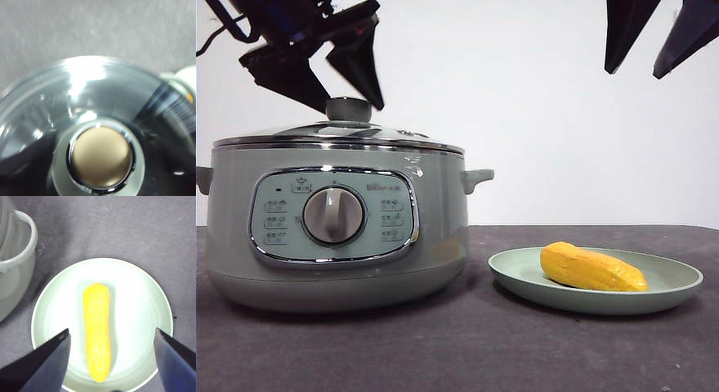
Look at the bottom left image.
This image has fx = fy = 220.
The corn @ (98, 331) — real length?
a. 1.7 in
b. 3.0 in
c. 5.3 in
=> c
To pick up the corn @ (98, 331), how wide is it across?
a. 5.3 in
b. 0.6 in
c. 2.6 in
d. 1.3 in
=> d
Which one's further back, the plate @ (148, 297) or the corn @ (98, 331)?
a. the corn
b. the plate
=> b
